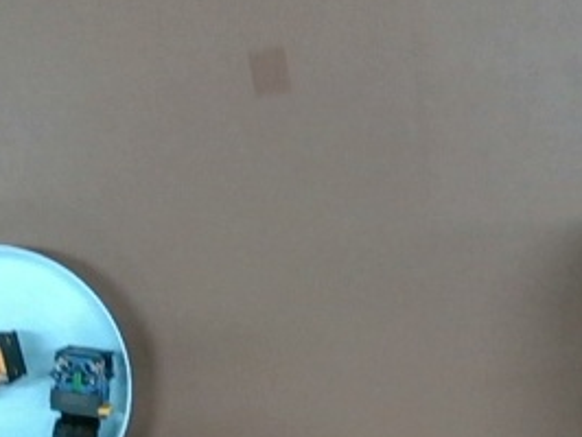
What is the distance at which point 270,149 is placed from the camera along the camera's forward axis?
55.0 centimetres

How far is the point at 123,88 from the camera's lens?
55.7 cm

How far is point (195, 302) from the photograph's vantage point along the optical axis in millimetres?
559

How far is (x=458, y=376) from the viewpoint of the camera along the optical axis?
547 millimetres

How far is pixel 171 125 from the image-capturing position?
0.555 meters

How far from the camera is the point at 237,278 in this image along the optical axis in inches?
21.90

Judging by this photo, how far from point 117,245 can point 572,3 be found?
0.329 metres

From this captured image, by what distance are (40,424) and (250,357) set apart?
0.498ft

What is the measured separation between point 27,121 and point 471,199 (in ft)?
0.969

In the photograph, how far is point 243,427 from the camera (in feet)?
1.840

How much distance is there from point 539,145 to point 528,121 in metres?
0.017

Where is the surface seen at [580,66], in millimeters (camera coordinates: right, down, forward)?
(181, -95, 532)

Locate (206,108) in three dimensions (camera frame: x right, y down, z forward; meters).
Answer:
(-0.055, -0.071, 0.552)

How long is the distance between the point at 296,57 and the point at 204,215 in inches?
4.63

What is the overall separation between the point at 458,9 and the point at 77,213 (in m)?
0.279

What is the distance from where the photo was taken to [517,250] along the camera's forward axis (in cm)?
54.0

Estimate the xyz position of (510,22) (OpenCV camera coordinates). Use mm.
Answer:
(137, -122, 534)

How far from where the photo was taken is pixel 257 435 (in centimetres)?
56.0
